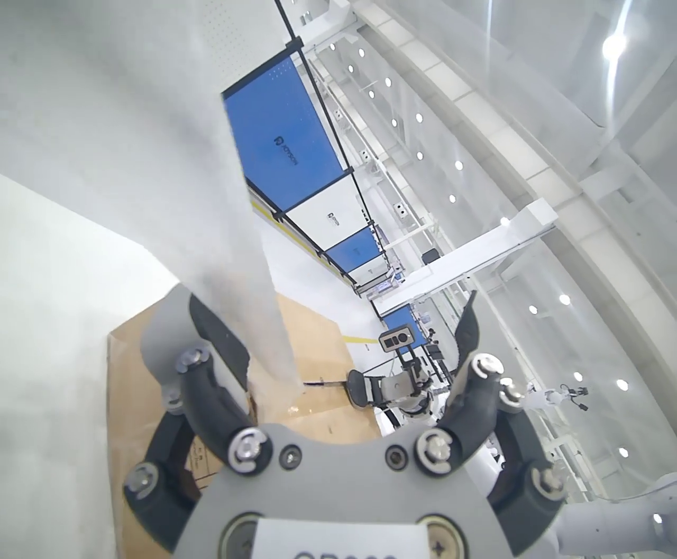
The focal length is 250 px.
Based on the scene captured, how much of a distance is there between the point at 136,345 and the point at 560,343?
328.76 inches

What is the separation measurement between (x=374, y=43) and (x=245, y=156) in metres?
7.592

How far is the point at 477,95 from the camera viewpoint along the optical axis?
20.636ft

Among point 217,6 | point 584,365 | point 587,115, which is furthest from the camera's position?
point 584,365

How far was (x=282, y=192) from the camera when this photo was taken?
2881 millimetres

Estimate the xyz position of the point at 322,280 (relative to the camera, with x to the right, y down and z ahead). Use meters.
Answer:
(-0.331, 0.009, 3.846)

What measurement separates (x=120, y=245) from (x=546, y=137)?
7.885 m

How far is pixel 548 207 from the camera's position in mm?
5610

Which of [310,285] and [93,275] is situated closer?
[93,275]

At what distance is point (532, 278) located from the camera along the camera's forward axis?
257.54 inches

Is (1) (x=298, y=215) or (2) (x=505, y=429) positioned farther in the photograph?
(1) (x=298, y=215)

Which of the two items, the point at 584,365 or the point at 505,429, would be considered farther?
the point at 584,365

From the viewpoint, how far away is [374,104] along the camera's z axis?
25.409ft

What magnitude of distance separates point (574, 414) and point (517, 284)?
3.450 meters

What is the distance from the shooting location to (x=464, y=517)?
0.051 m

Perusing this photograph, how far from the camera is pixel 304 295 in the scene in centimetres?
284.0

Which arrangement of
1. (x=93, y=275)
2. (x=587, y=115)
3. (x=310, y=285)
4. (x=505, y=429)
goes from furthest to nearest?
(x=587, y=115) → (x=310, y=285) → (x=93, y=275) → (x=505, y=429)

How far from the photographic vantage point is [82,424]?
0.207 metres

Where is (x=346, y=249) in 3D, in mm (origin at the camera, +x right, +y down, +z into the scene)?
(26, -548, 4541)

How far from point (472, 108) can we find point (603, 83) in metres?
2.992

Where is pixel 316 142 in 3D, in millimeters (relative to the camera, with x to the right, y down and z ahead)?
(-288, -1379, 2514)

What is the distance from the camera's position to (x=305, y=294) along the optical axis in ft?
9.375

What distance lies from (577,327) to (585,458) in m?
3.045
